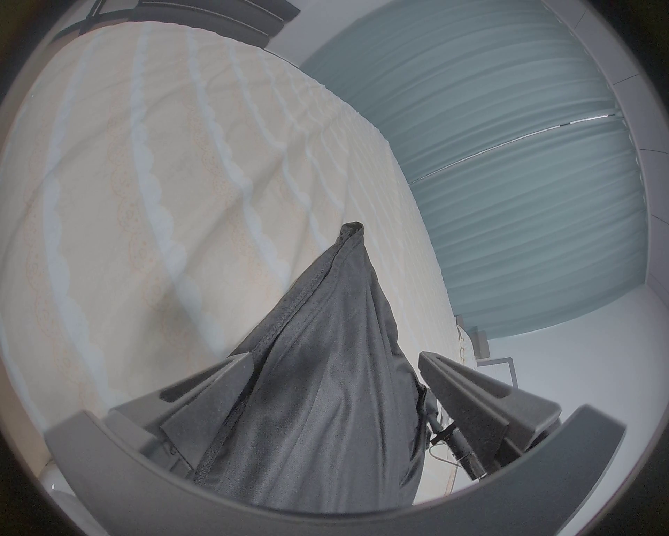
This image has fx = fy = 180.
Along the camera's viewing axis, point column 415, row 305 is 450 mm out.
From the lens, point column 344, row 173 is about 320 mm away.
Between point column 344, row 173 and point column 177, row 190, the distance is 284 mm.
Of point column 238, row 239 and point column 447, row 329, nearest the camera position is point column 238, row 239.
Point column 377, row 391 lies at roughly 220 mm from the camera.
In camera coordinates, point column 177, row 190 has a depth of 103 mm.
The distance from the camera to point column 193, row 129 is 116 mm.
